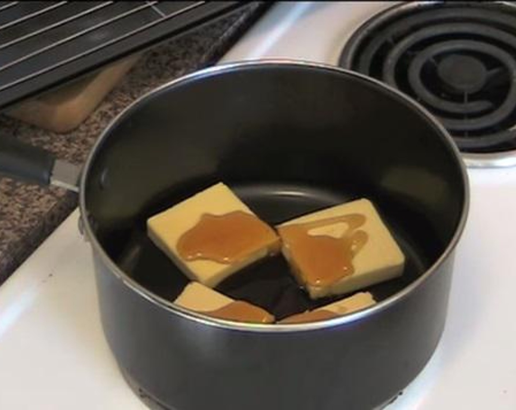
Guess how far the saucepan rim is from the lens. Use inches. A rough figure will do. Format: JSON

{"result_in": 34}

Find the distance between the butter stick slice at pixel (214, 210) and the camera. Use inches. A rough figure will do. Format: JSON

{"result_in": 40}

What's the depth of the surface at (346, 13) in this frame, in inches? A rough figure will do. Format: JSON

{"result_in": 47}

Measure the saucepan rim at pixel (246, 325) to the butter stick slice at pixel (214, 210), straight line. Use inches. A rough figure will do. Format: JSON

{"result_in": 7}

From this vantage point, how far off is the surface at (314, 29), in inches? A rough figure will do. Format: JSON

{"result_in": 46}

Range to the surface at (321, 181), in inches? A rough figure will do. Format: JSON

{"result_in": 43}

